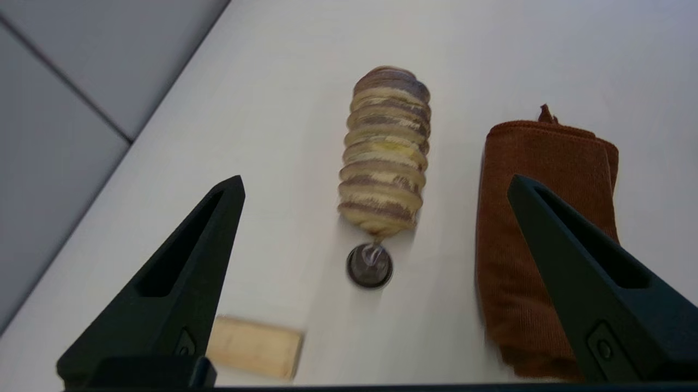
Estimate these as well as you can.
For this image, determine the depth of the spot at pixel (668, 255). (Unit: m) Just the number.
0.267
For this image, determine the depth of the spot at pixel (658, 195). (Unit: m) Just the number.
0.289
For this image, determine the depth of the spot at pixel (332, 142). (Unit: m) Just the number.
0.326
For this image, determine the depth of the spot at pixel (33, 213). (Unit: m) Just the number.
0.264
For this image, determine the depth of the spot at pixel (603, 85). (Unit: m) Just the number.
0.341
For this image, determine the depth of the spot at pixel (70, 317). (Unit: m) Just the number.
0.265
